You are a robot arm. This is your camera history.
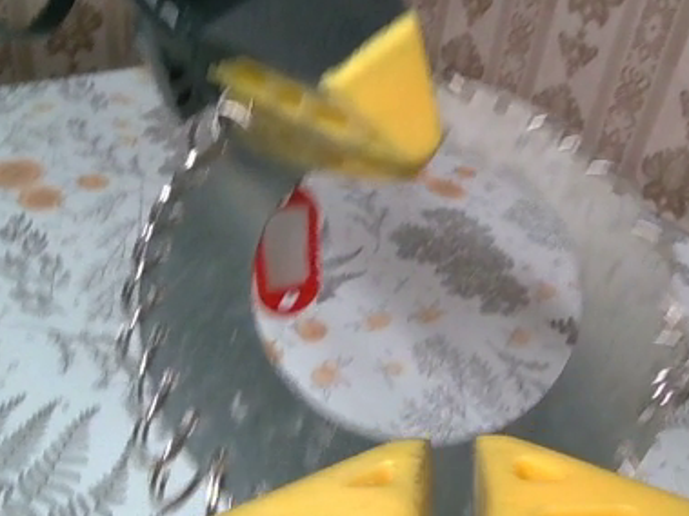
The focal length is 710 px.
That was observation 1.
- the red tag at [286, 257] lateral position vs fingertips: 47 millimeters to the left
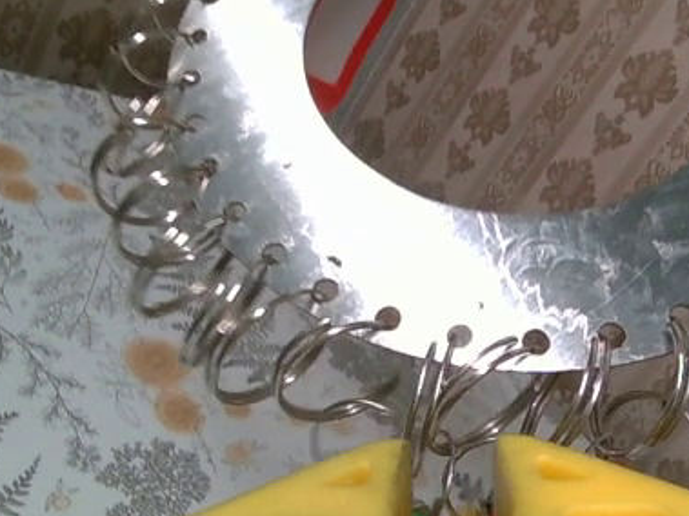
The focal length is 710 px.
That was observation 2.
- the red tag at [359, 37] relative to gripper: 22 millimeters to the left, 34 millimeters up, 106 millimeters forward
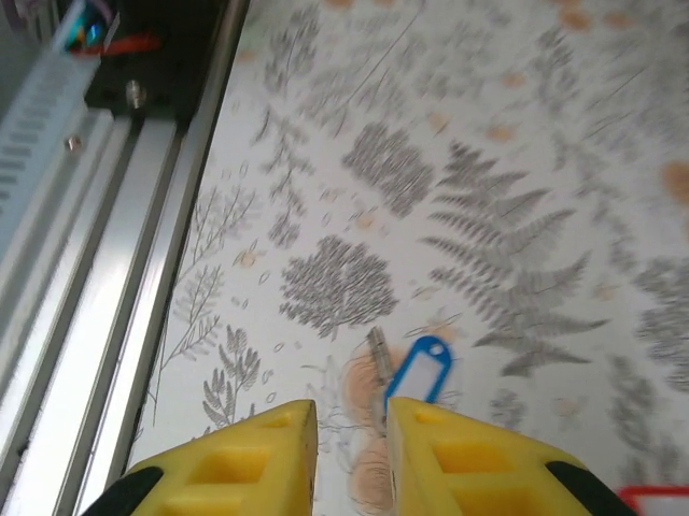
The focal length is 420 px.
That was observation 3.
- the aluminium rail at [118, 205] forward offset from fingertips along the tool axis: 170 millimeters
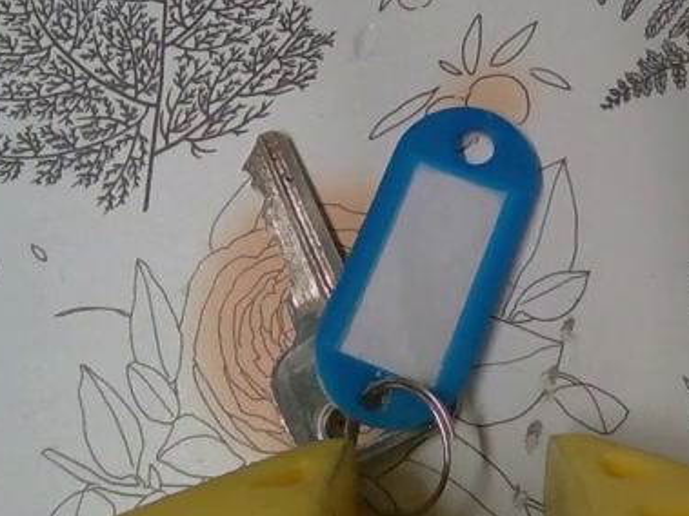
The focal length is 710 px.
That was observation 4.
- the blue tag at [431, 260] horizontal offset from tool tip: 3 millimeters to the left
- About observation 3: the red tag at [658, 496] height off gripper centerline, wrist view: 110 millimeters down
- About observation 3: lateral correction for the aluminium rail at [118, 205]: left
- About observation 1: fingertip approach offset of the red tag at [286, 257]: 115 millimeters
